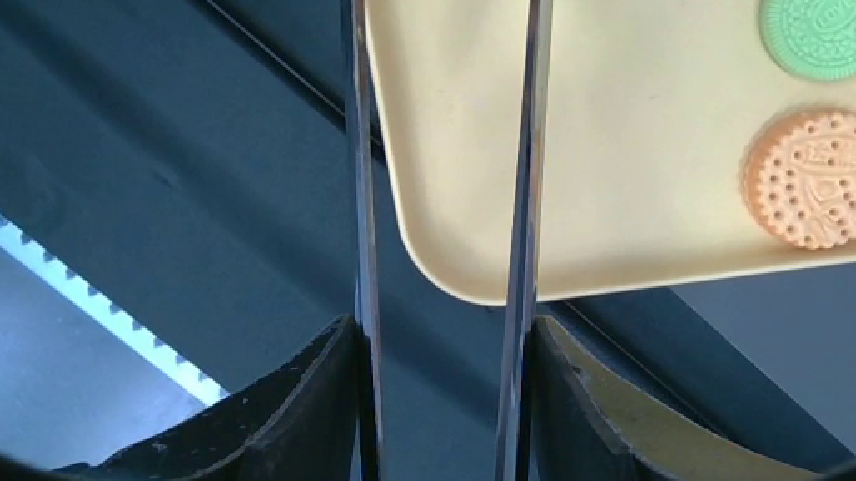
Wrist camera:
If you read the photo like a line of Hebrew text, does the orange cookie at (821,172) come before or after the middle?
Before
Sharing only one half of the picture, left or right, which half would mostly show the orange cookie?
Right
